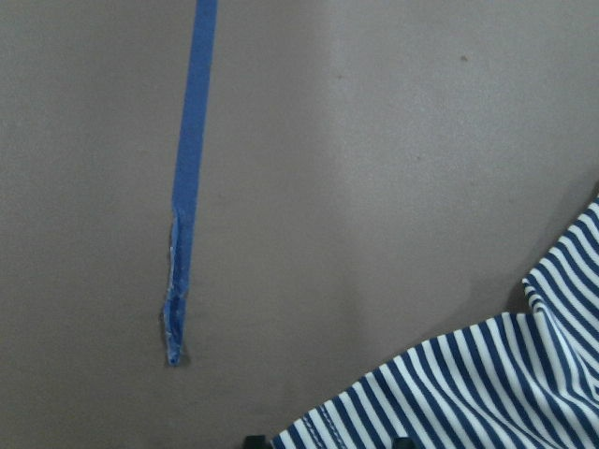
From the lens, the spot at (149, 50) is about 194 mm away.
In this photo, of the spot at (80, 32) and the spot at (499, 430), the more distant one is the spot at (80, 32).
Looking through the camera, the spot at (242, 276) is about 169 mm away.
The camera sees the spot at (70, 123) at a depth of 182 mm.
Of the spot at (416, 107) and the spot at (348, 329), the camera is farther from the spot at (416, 107).
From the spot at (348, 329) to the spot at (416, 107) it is 103 mm.
